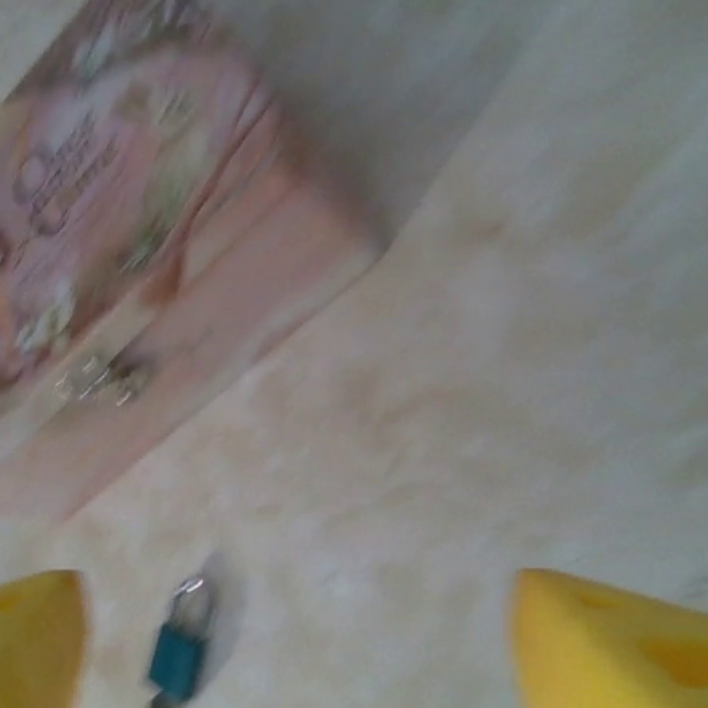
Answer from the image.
distance from camera to the pink box? No need to be exact. Reply in plain English. The depth is 9 inches.
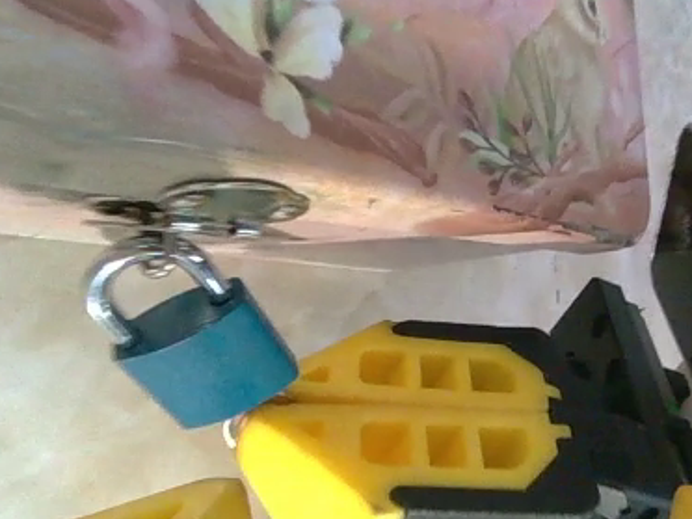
distance from camera to the silver shackle? No need to be exact. Reply in plain English. The depth is 4 inches.
